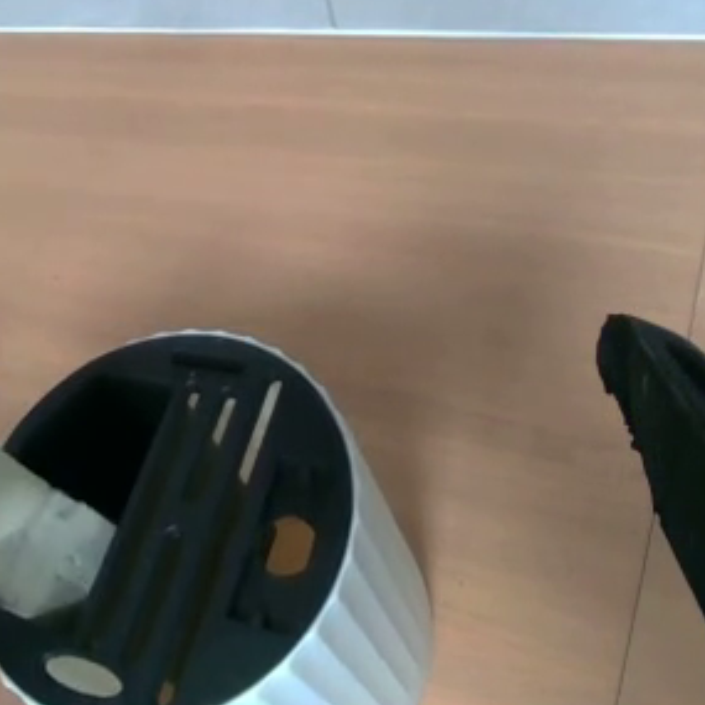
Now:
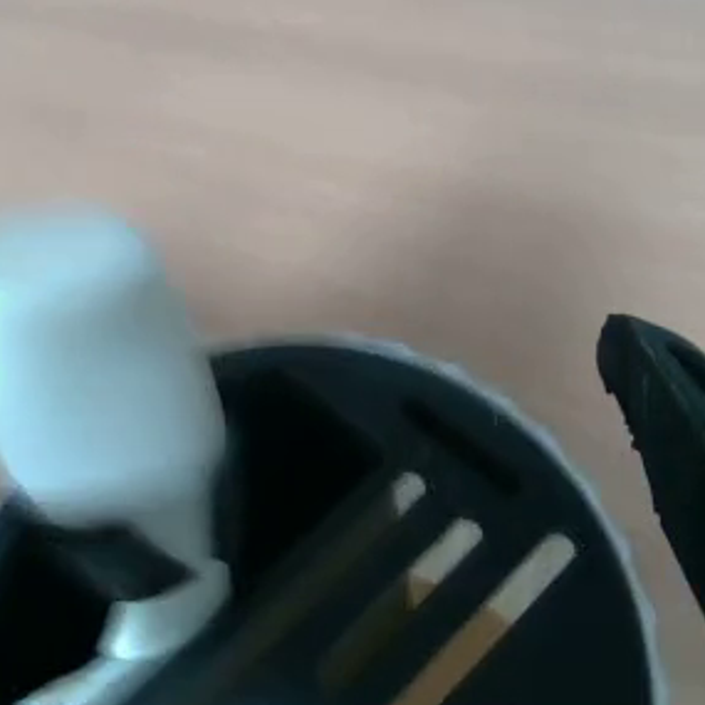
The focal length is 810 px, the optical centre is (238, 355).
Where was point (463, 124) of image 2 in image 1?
[354, 172]
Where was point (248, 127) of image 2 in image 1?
[185, 192]
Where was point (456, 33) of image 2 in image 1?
[345, 95]
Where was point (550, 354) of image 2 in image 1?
[427, 349]
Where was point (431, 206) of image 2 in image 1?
[332, 242]
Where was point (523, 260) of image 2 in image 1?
[404, 278]
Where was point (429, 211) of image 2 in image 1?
[330, 246]
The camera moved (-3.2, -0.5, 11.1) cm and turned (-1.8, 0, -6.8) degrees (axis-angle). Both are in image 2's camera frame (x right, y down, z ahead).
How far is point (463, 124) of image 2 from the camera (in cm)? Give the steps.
Same point in image 1: (354, 172)
Lens distortion: small
Corrected for the turn = (354, 172) rotated by (1.8, 0, 6.8) degrees = (377, 160)
Disparity in x = 377 - 463 = -86 px
Pixels from centre = 377 - 238 = 139 px
Depth = (focal length * move right - pixels from centre * move ahead) / disparity = (810 * (-3.2) - 139 * 11.1) / (-86) = (-2592 - 1542.9) / (-86) = -4134.9 / (-86) = 48.1 cm
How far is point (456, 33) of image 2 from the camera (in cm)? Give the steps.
Same point in image 1: (345, 95)
Lens distortion: small
Corrected for the turn = (345, 95) rotated by (1.8, 0, 6.8) degrees = (378, 81)
Disparity in x = 378 - 456 = -78 px
Pixels from centre = 378 - 238 = 140 px
Depth = (focal length * move right - pixels from centre * move ahead) / disparity = (810 * (-3.2) - 140 * 11.1) / (-78) = (-2592 - 1554) / (-78) = -4146 / (-78) = 53.2 cm
